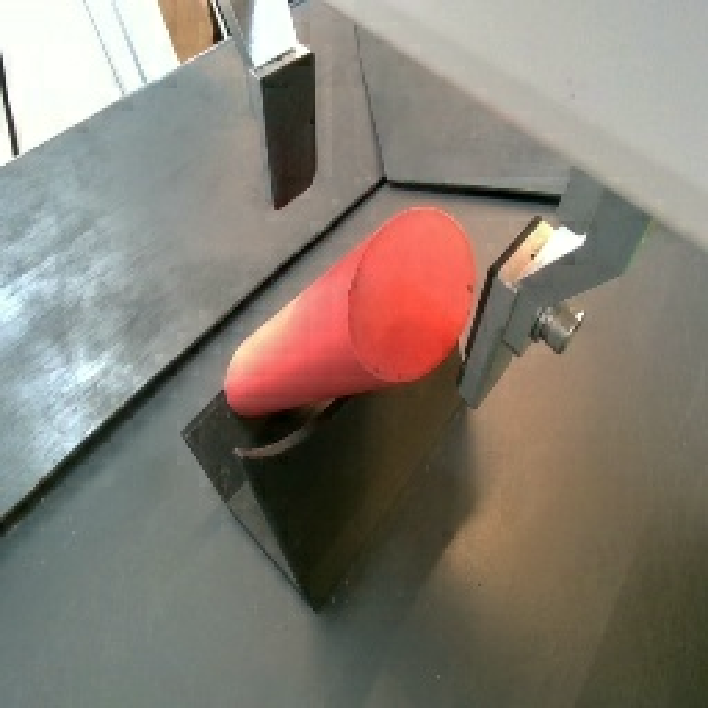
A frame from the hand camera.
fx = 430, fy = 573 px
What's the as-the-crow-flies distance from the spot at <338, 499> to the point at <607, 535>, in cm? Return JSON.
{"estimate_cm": 10.9}

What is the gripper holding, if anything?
Nothing

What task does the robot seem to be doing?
Picking up or placing a cylinder

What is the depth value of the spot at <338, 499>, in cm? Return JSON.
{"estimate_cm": 18.6}

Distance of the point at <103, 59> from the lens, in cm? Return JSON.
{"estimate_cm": 47.5}

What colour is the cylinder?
Red

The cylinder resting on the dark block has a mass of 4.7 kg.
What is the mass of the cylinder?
The cylinder has a mass of 4.7 kg.

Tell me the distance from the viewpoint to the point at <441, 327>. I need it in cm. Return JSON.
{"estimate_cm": 13.4}

